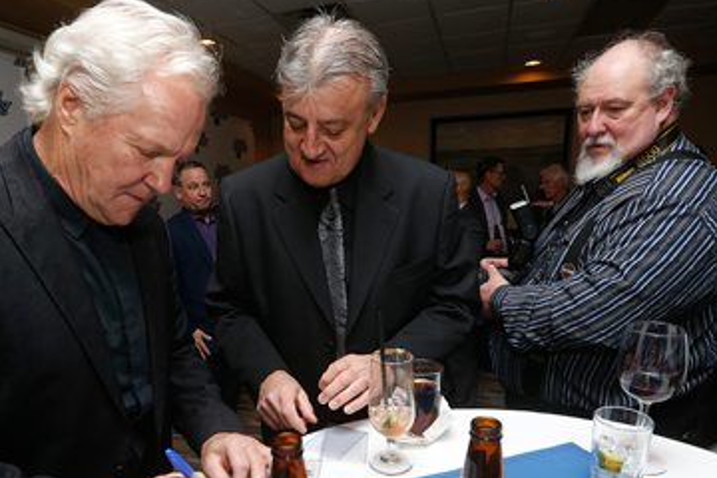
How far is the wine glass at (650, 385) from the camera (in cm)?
116.2
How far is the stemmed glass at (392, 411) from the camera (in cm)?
109.9
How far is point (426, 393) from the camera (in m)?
1.206
